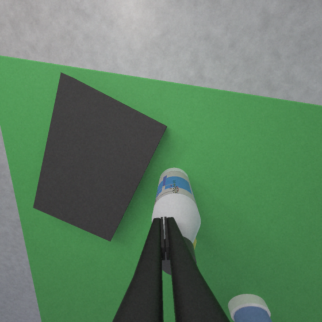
Find the distance between the bottle located at (177, 207) and the camera.
Answer: 13.5 centimetres
What's the camera's distance to the surface at (25, 202)?
Answer: 28.9 centimetres
Does the surface at (36, 168) lie farther from the camera than the box located at (93, 158)? Answer yes or no.
Answer: Yes
